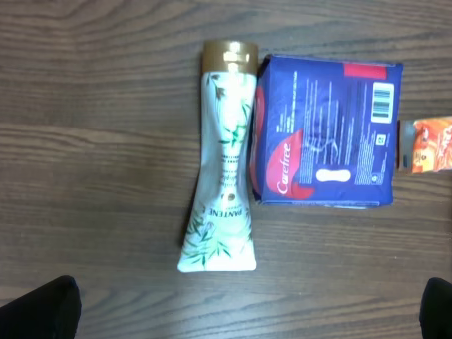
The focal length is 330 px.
Prompt: Keeping the camera still, which direction would the blue pack have to move to be centred left-to-right in the image? Answer left or right.
Response: left

Prompt: Can you tell me if the blue pack is narrow enough for a gripper that opens to 80 millimeters?
Response: no

